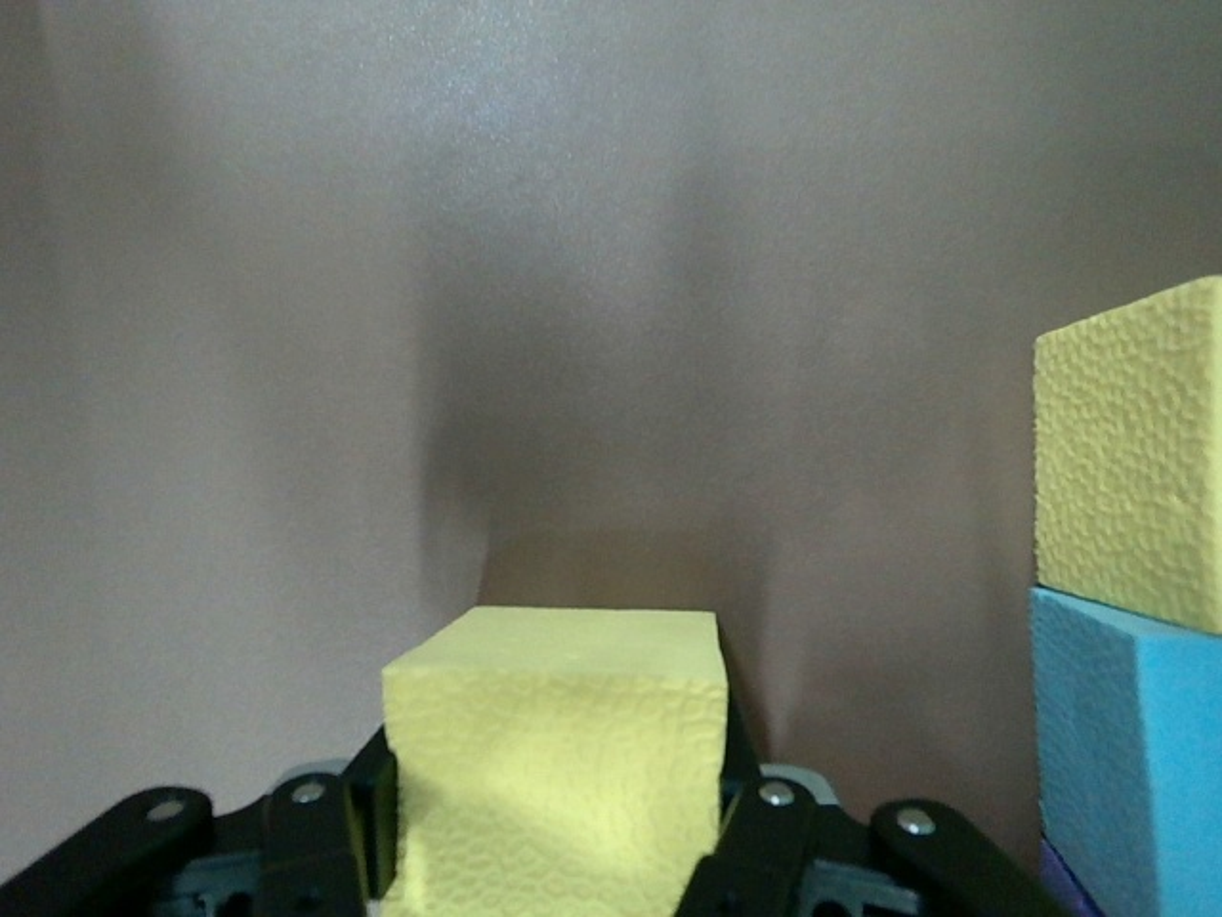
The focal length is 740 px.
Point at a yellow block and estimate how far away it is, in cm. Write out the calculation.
Location: (560, 767)
Edge pixels: (397, 760), (723, 763)
Size in pixels = √((723 − 397)² + (763 − 760)²) = 326 px
True size ≈ 5.4 cm
Distance from the camera = focal length × true size ÷ size in pixels = 740 × 5.4 ÷ 326 = 12.3 cm
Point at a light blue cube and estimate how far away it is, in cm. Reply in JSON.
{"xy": [1131, 738], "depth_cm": 12.7}
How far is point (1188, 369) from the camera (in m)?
0.125
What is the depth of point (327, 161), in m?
0.187
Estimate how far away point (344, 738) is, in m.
0.189
